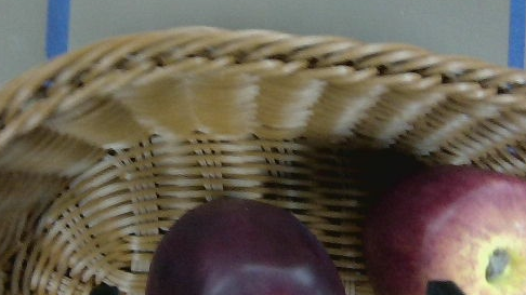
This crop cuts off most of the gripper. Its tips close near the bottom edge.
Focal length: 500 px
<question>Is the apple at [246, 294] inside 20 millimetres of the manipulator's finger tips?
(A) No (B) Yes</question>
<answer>B</answer>
